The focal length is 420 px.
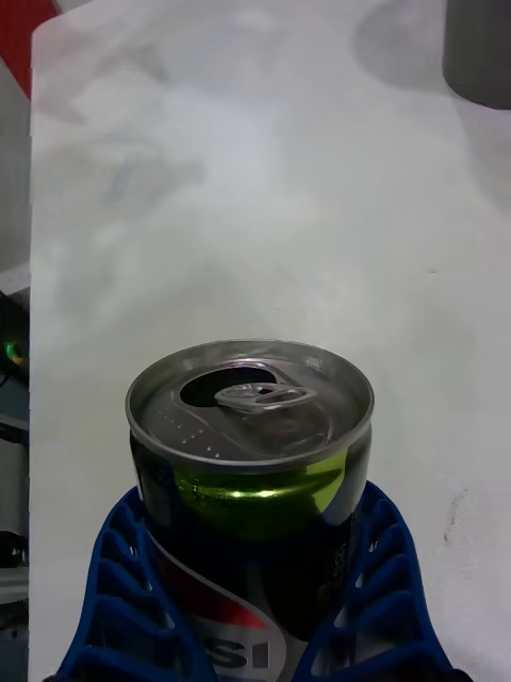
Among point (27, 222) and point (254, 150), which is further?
point (27, 222)

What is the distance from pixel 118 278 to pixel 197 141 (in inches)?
6.96

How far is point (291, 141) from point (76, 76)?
37.3 centimetres

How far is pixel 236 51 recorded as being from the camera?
19.54 inches

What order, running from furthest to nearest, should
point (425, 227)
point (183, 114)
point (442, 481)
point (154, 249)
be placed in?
point (183, 114)
point (154, 249)
point (425, 227)
point (442, 481)

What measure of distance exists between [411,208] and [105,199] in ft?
0.931

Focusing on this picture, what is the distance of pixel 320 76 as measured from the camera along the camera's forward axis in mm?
430

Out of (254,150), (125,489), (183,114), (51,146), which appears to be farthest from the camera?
(51,146)

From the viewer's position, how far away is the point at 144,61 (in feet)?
1.768

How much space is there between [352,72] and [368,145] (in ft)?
0.388

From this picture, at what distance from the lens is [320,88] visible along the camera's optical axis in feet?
1.375

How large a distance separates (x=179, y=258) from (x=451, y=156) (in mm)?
235

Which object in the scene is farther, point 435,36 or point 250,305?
point 435,36

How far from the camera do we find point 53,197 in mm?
435

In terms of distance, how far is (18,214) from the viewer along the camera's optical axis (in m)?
1.047

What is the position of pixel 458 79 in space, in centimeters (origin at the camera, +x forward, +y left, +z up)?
(35.8, -18.0, 23.0)

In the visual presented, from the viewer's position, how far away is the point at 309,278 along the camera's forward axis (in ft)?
0.999

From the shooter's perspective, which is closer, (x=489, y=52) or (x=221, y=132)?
(x=489, y=52)

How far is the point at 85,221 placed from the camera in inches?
15.81

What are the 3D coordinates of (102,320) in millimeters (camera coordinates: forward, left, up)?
(333, 118, 19)

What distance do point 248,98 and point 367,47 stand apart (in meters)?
0.136

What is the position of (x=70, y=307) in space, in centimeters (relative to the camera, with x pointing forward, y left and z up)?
(34.9, 15.1, 3.1)

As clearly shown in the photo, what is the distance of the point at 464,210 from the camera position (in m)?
0.303
